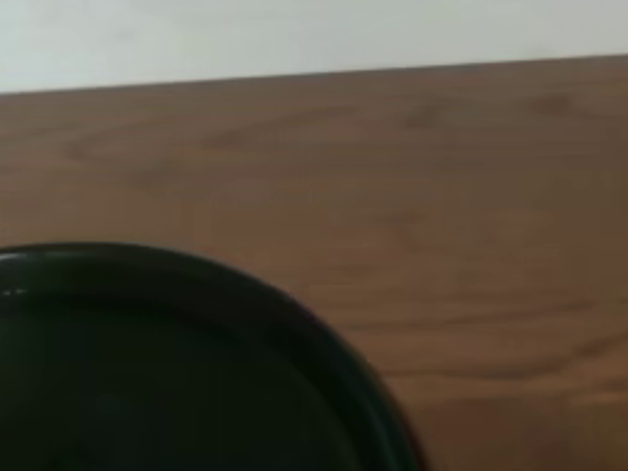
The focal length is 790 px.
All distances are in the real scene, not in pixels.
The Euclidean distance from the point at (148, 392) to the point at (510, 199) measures 9 inches.
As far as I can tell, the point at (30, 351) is 14 inches from the camera.
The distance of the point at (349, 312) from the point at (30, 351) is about 6 inches.
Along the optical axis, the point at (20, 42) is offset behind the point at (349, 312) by 9 inches.
